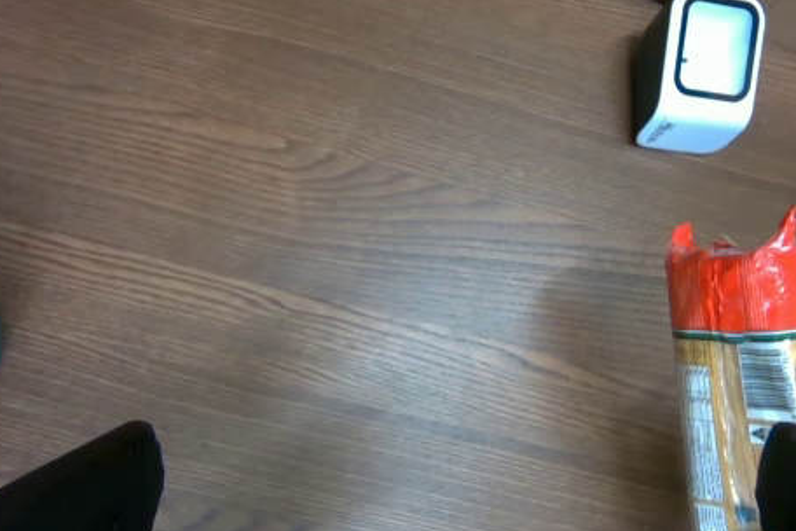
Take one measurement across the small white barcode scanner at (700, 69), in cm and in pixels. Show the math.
Actual size ≈ 10.6 cm
Edge pixels: (634, 61), (757, 77)
Size in pixels = sqrt((757 - 634)^2 + (77 - 61)^2) = 124 px
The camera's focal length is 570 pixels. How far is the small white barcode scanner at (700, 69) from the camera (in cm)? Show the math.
Distance = focal length * actual size / size in pixels = 570 * 10.6 / 124 = 48.7 cm
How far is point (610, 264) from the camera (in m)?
0.499
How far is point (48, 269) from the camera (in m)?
0.411
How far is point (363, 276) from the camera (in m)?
0.454
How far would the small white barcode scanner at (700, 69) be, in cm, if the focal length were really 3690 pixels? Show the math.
Distance = focal length * actual size / size in pixels = 3690 * 10.6 / 124 = 315.4 cm
